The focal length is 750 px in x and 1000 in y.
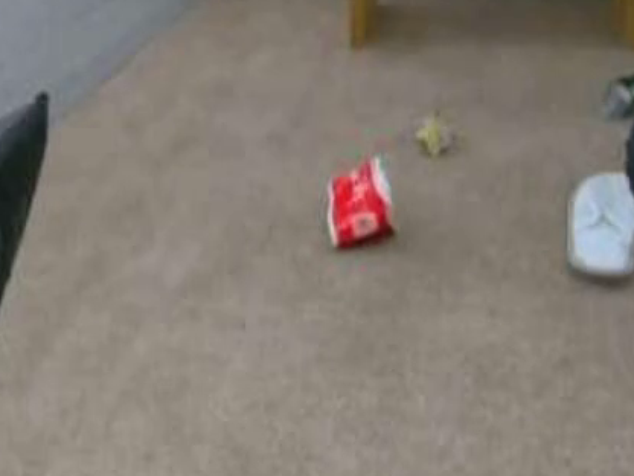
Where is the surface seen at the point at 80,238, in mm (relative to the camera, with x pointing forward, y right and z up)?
(1130, -364, 0)

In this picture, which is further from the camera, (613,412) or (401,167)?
(401,167)

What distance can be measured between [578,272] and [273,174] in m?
0.518

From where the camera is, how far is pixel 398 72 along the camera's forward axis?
167.1cm

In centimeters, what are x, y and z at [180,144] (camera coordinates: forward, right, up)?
(139.7, -25.8, 13.5)

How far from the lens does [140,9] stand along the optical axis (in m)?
2.202

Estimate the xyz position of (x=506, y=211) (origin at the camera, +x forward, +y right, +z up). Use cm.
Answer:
(114.7, 29.1, 3.3)

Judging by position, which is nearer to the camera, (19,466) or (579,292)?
(19,466)

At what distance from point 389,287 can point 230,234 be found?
10.44 inches

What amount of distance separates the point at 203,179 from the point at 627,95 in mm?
785

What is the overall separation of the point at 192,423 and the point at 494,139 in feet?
2.531

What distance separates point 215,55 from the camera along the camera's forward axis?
5.950 feet

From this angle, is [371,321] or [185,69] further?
[185,69]

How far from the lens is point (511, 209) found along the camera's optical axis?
45.49 inches

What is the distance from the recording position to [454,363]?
87.6 cm

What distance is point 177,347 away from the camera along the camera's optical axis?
36.19 inches

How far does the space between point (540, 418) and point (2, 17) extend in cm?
197.4

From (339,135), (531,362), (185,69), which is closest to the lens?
(531,362)

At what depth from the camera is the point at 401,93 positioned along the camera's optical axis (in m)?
1.566

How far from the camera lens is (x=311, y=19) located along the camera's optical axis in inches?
80.67

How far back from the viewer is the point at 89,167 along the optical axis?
134.0cm

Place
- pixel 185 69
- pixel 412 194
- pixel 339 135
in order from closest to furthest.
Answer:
pixel 412 194
pixel 339 135
pixel 185 69

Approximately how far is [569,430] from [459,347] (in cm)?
15.5
